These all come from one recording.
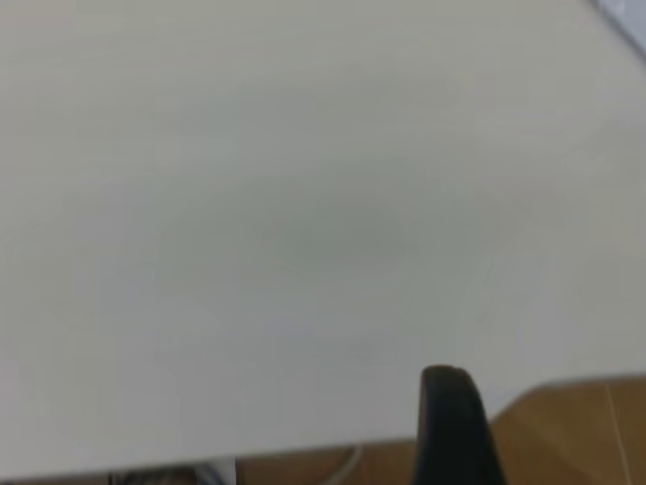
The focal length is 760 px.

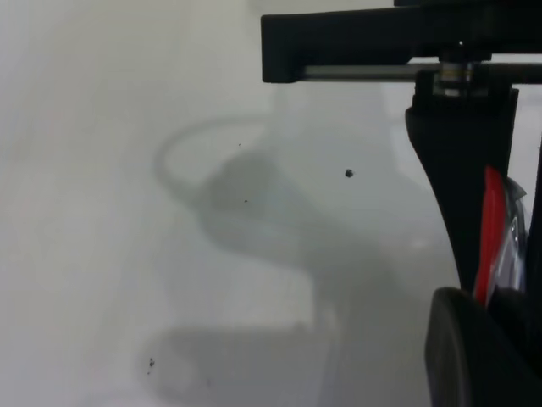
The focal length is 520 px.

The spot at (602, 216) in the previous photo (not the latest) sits 47.6 centimeters from the camera.
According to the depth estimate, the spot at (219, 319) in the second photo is 25.5 centimeters from the camera.
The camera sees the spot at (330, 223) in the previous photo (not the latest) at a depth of 47.7 centimeters.
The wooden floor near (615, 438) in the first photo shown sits 122.7 centimeters from the camera.
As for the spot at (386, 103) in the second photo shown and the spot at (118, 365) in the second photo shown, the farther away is the spot at (386, 103) in the second photo shown.
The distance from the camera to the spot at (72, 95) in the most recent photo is 27.6 centimeters.
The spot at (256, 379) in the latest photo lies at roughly 24.9 centimeters from the camera.
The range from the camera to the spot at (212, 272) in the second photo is 26.1 centimeters.
